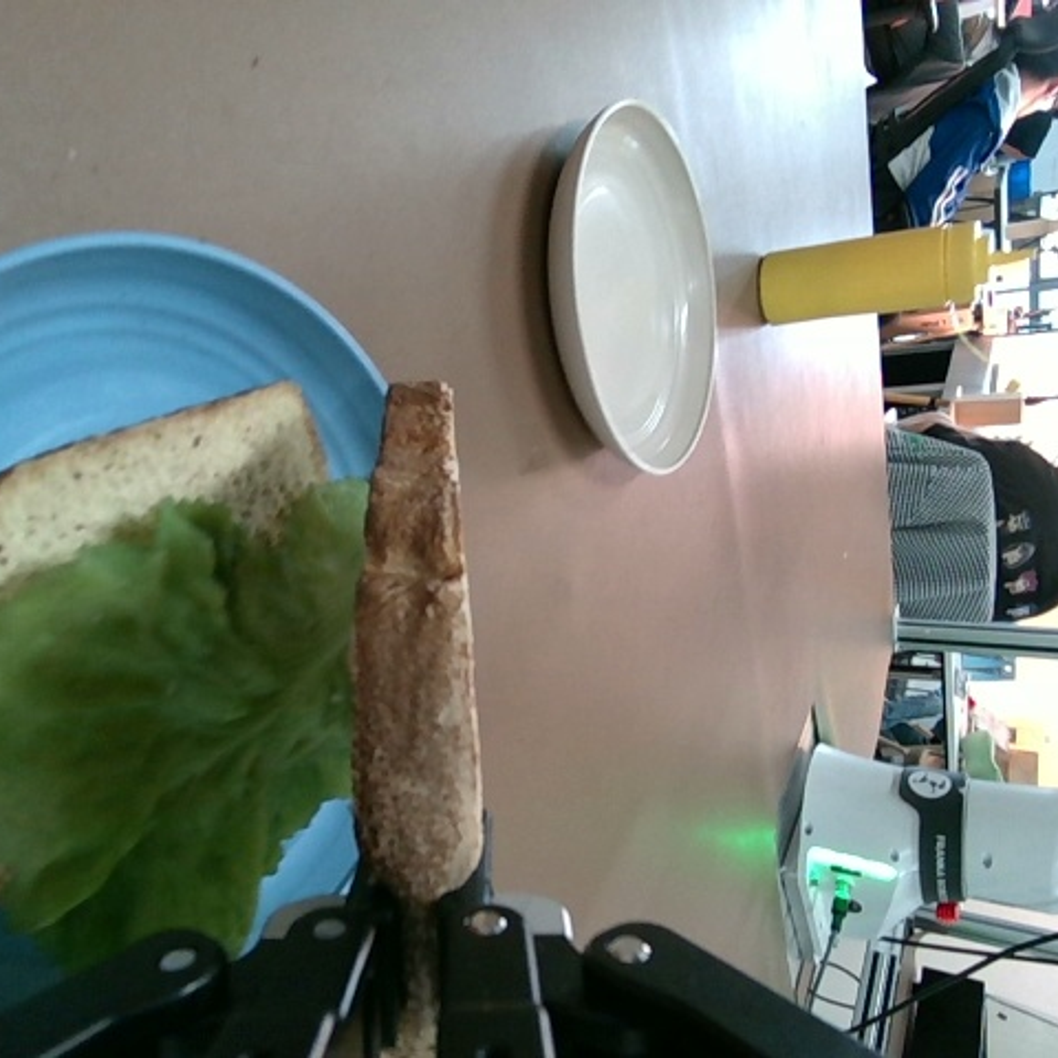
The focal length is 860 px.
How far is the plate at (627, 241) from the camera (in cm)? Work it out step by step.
Real span ≈ 19.7 cm
Opposite edges: (618, 104), (645, 469)
Span in pixels = √((645 - 618)² + (469 - 104)²) = 366 px
Distance = focal length · real span / span in pixels = 860 · 19.7 / 366 = 46.3 cm
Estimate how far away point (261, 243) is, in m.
0.28
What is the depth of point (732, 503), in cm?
69.9
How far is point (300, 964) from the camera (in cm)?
10.9
